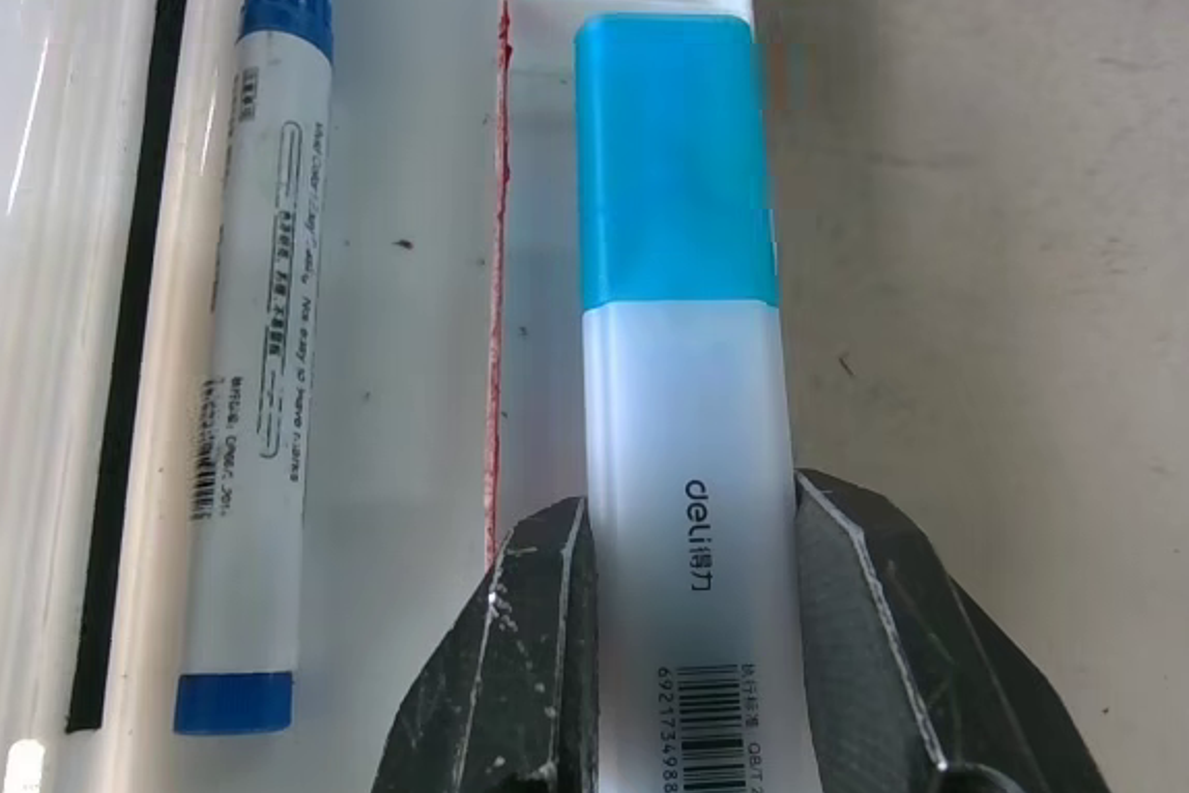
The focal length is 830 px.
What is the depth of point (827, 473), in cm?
10.9
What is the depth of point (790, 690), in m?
0.09
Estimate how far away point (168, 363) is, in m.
0.10
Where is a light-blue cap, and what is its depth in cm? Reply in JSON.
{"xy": [672, 228], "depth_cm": 10.2}
